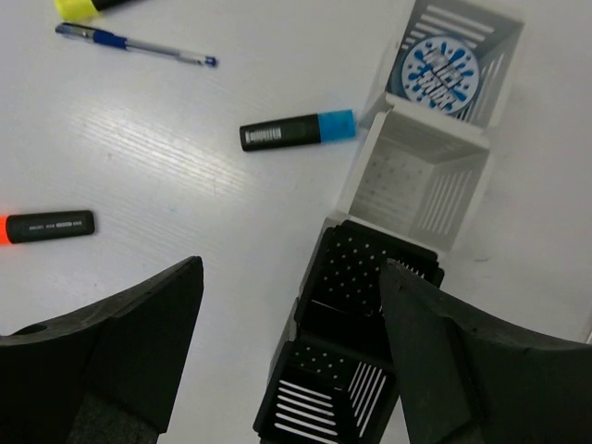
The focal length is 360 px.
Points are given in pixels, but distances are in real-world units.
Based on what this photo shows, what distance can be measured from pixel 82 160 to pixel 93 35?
11.5 centimetres

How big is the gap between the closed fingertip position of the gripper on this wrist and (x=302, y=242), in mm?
198

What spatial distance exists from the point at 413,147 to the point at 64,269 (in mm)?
345

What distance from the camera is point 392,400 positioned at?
0.845 ft

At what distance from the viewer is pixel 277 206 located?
346 millimetres

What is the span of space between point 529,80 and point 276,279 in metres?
0.307

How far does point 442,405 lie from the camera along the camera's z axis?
8.2cm

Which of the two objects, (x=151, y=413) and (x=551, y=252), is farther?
(x=551, y=252)

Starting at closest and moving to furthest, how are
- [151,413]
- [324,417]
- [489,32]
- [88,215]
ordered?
[151,413]
[489,32]
[324,417]
[88,215]

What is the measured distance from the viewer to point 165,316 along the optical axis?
0.110m

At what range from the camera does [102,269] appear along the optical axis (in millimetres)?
348

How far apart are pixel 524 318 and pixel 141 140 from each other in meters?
0.407

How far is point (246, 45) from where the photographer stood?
339mm

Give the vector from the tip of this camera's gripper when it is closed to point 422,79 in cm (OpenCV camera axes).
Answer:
(9.4, -12.4, 12.1)

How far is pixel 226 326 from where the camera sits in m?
0.351

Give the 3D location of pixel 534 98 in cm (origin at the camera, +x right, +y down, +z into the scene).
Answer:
(21.9, -11.5, 34.2)

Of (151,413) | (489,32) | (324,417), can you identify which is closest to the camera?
(151,413)

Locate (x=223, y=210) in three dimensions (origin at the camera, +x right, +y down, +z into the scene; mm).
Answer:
(-77, -9, 346)

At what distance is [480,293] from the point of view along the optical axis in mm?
351

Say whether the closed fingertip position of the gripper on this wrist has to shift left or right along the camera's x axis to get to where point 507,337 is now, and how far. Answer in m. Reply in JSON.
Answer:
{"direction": "right", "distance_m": 0.045}

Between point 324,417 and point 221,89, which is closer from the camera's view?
point 324,417

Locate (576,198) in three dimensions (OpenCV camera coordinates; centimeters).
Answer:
(26.3, -2.0, 34.7)

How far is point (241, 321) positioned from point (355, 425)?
5.35 inches

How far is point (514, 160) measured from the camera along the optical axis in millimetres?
345

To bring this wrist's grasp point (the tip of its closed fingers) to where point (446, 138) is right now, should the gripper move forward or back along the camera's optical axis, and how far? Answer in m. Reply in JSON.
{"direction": "forward", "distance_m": 0.100}

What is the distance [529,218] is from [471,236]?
0.059m

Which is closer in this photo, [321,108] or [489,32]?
[489,32]
